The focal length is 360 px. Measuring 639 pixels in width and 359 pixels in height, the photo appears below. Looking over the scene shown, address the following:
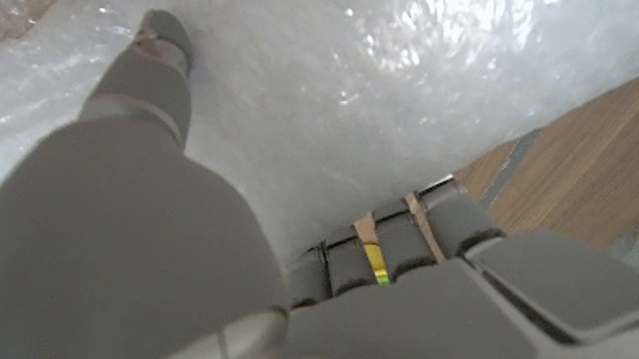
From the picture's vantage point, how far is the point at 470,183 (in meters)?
0.31

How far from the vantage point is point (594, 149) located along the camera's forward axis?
0.33 meters

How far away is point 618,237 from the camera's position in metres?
0.47

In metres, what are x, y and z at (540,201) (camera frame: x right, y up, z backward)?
(0.217, -0.021, -0.365)

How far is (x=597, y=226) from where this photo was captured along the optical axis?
432 millimetres

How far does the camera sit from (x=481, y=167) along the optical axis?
0.999 ft

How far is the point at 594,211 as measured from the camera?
40.7 cm

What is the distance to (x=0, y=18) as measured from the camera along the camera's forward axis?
0.15m

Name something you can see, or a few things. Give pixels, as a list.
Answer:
- bubble wrap roll [480, 43]

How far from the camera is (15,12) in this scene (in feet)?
0.51
